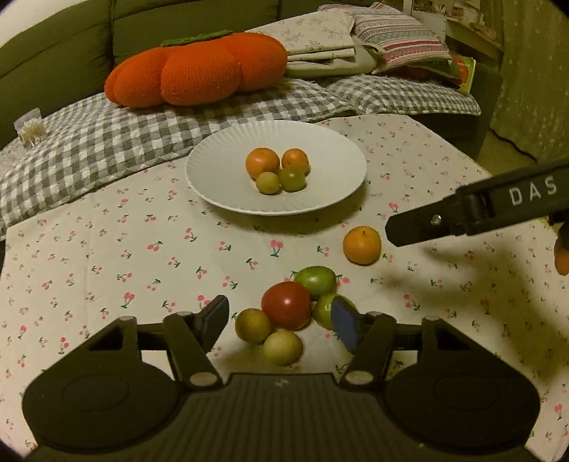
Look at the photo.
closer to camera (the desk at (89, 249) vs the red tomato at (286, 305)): red tomato
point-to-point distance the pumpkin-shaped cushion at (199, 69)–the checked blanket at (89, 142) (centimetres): 20.9
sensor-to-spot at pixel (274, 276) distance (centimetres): 23.4
